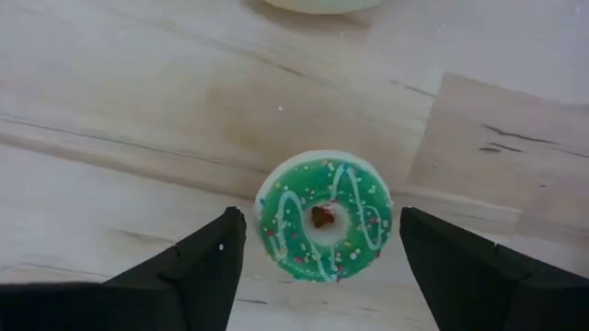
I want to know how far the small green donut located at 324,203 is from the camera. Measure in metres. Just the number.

0.100

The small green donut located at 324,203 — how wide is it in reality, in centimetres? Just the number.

4.7

